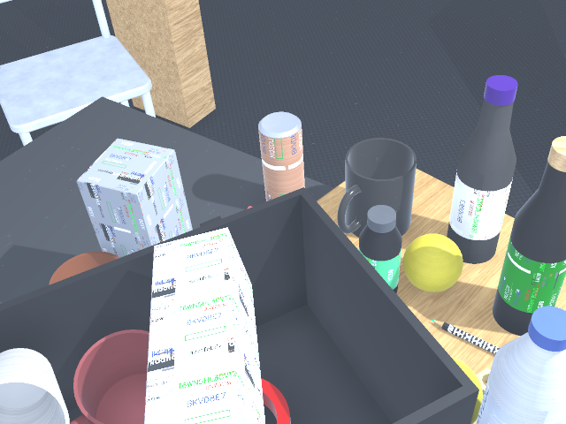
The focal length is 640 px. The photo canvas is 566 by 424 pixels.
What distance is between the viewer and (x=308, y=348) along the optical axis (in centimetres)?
68.7

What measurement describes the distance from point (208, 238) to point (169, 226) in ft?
0.45

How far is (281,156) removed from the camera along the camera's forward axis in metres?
0.78

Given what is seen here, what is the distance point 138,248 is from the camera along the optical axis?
0.65 meters

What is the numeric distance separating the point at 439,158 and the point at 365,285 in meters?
1.88

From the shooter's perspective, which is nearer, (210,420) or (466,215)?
(210,420)

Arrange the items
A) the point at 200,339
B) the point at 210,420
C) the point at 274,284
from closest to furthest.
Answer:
the point at 210,420
the point at 200,339
the point at 274,284

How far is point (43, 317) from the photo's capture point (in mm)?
560

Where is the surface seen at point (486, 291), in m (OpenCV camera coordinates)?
(0.234, 0.091, 0.733)

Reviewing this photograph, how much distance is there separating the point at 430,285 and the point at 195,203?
0.35m

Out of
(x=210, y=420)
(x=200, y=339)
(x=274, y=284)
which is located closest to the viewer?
(x=210, y=420)

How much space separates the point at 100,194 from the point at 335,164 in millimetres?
1789

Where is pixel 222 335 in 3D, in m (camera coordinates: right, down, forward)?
(-0.044, 0.089, 0.459)

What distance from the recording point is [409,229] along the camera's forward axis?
2.674ft

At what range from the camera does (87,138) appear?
3.328ft

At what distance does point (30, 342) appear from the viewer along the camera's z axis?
57.0 centimetres

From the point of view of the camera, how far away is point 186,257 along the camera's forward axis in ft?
1.72

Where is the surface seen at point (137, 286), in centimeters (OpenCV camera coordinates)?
(-13.5, 6.9, 59.1)

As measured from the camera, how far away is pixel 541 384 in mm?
459

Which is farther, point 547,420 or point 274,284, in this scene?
point 274,284

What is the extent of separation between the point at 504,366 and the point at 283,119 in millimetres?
412

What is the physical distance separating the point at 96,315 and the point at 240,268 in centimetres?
14.7
